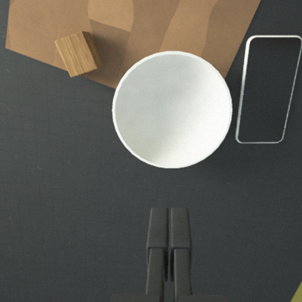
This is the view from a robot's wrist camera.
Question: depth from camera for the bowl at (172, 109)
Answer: That's 37.2 cm.

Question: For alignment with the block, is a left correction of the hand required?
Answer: yep

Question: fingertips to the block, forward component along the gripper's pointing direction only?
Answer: 23.2 cm in the pointing direction.

